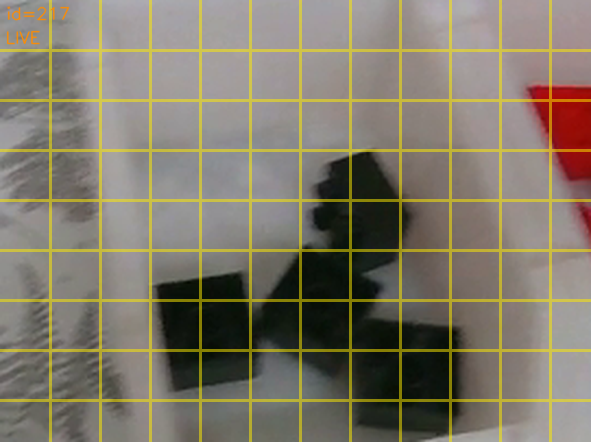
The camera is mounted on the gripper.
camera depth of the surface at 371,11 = 0.30 metres
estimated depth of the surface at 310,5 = 0.30 metres
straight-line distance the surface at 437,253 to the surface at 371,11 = 0.09 metres
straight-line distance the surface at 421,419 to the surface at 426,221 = 0.07 metres
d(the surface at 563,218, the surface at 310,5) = 0.11 metres
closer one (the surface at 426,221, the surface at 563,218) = the surface at 563,218
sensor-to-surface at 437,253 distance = 0.30 metres
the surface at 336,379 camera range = 0.29 metres
